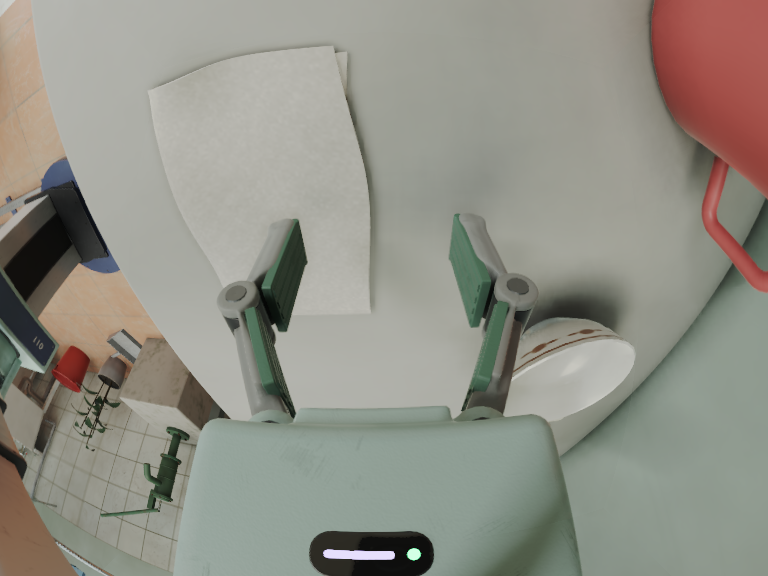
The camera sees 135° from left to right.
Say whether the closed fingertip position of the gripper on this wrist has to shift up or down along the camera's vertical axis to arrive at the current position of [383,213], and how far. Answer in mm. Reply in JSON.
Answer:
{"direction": "up", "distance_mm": 23}

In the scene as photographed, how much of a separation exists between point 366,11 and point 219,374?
0.307 m

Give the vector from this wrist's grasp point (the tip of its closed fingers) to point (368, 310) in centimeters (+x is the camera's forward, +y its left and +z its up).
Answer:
(7.7, 0.7, -3.0)

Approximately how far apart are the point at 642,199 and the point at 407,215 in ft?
0.496

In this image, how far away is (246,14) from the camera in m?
0.094

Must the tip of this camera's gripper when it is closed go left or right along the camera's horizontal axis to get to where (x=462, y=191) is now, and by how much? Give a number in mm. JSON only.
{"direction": "right", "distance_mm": 43}

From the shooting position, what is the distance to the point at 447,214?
16.7 cm

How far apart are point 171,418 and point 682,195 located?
5.949 feet

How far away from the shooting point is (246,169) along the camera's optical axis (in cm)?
14.2

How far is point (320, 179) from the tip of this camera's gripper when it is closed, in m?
0.048

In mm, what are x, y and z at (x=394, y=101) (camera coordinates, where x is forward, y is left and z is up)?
(127, -5, 82)

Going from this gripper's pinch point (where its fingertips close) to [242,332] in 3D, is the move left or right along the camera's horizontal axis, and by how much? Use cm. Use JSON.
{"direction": "left", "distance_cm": 3.9}

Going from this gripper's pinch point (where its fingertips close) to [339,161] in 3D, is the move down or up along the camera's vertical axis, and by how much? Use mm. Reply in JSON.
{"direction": "up", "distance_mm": 44}

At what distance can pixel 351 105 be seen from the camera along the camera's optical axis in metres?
0.128

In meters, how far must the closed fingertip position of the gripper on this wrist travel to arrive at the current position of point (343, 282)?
0.065

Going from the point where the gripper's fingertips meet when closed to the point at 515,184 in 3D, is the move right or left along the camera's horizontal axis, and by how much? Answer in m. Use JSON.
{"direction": "right", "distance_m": 0.071}

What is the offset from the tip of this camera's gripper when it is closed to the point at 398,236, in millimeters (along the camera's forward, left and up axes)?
(42, -11, 13)

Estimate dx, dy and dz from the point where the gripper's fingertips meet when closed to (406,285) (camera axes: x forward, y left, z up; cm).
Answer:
(6.7, -1.7, -1.4)

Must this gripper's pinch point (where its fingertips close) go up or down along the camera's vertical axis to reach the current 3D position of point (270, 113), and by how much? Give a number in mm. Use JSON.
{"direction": "up", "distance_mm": 63}

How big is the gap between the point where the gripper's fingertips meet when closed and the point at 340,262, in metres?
0.054
